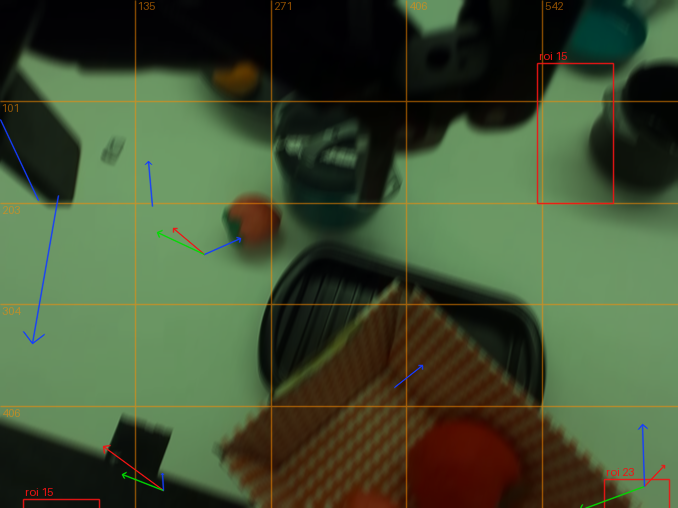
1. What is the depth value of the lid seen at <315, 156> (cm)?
47.7 centimetres
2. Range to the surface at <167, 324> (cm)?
50.0 centimetres
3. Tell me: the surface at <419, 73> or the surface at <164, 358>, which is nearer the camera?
the surface at <419, 73>
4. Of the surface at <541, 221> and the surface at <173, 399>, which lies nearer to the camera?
the surface at <173, 399>
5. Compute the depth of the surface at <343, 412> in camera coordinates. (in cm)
44.4 centimetres
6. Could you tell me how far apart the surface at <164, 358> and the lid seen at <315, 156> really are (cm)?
23.8 centimetres
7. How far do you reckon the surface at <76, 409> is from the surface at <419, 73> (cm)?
47.0 centimetres
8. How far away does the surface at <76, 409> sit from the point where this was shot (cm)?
46.4 centimetres
